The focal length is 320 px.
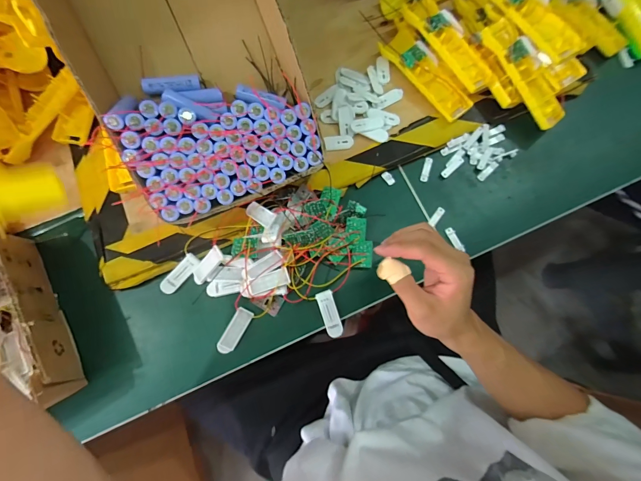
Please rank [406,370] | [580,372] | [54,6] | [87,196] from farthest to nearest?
[580,372]
[406,370]
[87,196]
[54,6]

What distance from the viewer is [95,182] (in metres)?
0.44

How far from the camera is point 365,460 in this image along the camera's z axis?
405 millimetres

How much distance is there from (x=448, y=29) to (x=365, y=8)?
159mm

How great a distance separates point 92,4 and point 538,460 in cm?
66.4

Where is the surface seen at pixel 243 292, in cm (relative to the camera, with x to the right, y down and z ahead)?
(-9.5, 6.4, 40.4)

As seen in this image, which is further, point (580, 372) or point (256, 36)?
point (580, 372)

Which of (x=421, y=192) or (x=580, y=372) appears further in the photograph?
(x=580, y=372)

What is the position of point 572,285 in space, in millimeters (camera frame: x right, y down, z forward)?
(873, 152, 1091)

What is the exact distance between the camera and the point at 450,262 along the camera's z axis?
0.30 m

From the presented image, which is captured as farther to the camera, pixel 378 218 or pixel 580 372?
pixel 580 372

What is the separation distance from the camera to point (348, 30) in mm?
499

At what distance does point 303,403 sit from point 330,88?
519 mm

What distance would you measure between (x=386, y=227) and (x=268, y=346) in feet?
0.73

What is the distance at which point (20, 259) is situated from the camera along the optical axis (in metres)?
0.39

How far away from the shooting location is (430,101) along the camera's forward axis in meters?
0.45

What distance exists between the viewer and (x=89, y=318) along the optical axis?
0.42 metres

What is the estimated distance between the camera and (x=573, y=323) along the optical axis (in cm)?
113.8

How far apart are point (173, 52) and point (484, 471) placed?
23.19 inches

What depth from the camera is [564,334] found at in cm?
117.3

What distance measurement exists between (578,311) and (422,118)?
3.541 feet

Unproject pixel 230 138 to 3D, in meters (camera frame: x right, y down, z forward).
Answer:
(-0.101, -0.117, 0.358)

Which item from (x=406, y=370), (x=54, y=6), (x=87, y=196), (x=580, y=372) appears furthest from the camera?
(x=580, y=372)
